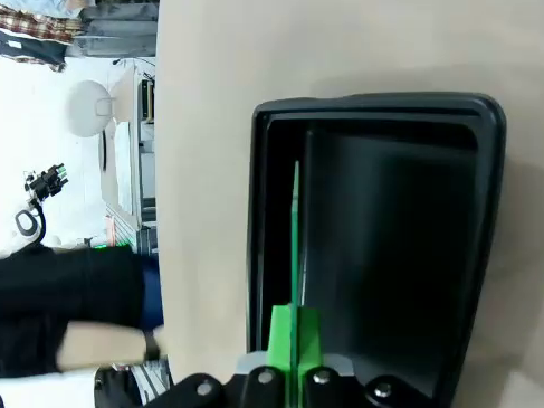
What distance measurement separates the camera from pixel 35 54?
1867 millimetres

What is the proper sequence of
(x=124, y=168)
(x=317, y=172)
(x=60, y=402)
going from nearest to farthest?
(x=317, y=172) < (x=124, y=168) < (x=60, y=402)

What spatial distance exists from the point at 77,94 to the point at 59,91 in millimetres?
1318

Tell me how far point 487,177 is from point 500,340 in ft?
0.221

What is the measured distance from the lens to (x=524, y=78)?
11.2 cm

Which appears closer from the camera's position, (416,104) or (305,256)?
(416,104)

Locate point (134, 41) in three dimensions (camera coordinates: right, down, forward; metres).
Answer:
(-0.820, -0.965, 2.155)

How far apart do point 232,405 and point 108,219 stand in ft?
7.074

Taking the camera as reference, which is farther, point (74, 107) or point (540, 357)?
point (74, 107)

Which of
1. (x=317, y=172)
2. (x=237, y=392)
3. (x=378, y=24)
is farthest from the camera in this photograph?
(x=317, y=172)

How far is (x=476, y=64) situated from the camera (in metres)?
0.129

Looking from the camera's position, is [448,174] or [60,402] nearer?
[448,174]

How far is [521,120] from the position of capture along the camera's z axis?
4.55 inches

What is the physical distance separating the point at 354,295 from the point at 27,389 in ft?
9.515

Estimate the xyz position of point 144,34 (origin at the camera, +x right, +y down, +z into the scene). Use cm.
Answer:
(-76.1, -101.1, 215.5)

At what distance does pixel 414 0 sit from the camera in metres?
0.150

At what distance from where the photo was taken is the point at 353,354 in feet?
0.647

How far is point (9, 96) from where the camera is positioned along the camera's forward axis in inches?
93.98

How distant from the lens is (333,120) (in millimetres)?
171

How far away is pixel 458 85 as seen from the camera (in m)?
0.137

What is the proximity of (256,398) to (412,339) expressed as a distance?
0.093 meters

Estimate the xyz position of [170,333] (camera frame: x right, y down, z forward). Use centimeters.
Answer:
(-14.5, 18.2, 53.4)

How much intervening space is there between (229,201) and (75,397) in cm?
282.6
